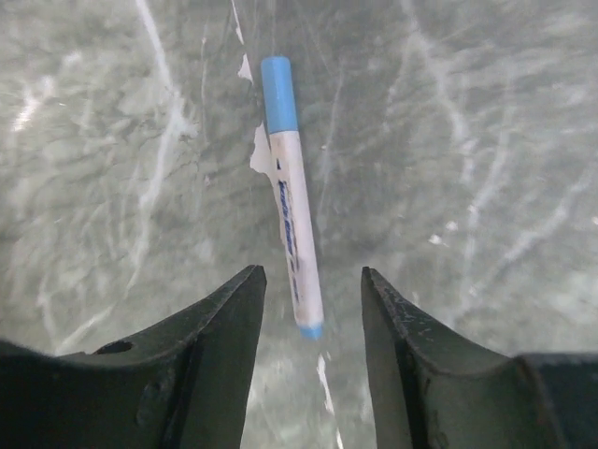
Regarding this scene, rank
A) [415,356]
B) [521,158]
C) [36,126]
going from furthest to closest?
[521,158] > [36,126] > [415,356]

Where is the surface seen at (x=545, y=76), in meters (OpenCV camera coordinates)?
(0.120, -0.072, 0.187)

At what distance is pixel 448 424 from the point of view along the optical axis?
0.155ft

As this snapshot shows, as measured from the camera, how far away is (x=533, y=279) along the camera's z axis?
201 millimetres

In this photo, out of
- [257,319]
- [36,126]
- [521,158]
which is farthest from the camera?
[521,158]

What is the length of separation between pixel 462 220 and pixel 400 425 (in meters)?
0.15

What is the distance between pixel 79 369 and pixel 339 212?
151mm

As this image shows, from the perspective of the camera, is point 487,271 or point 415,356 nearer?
point 415,356

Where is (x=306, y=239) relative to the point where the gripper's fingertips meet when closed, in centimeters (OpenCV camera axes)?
(-0.1, -1.1, 3.3)

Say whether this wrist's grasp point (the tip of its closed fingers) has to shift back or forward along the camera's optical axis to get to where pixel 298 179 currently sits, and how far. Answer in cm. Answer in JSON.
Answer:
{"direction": "forward", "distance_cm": 2.9}

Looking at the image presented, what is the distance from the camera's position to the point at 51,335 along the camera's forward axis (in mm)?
184

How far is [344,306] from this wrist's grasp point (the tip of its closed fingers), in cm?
5.2

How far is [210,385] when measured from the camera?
0.08 meters

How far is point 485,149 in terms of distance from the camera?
0.19m

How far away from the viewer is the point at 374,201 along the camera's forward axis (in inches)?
7.41

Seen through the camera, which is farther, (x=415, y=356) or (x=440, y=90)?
(x=440, y=90)

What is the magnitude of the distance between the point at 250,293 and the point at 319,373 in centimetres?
9.6

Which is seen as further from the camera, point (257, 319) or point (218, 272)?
point (218, 272)

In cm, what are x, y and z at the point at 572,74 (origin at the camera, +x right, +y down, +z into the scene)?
(13.5, -7.4, 18.8)

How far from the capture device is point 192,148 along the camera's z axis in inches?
7.00

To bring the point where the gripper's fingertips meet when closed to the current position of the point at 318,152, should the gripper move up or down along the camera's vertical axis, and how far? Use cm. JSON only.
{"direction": "up", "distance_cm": 5.1}

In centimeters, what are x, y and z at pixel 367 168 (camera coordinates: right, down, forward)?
(3.2, -2.6, 18.6)

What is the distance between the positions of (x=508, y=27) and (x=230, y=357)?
190mm

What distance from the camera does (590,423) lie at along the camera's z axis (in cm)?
2.9

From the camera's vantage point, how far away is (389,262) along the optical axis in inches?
7.59

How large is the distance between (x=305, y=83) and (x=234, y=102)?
0.03 m

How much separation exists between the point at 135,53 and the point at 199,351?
14.2 cm
